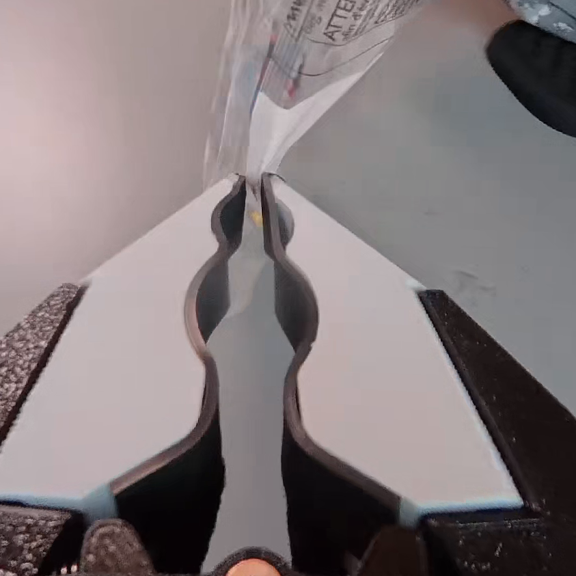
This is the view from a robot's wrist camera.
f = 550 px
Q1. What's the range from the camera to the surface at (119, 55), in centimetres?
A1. 32.9 centimetres

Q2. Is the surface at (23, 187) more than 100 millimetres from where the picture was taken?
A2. Yes

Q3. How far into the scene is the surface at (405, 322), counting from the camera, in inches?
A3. 3.6 inches

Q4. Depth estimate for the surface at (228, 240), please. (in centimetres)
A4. 11.9 centimetres

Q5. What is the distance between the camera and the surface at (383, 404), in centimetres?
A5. 7.8 centimetres

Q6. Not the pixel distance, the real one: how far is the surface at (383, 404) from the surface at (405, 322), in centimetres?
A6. 1.8 centimetres

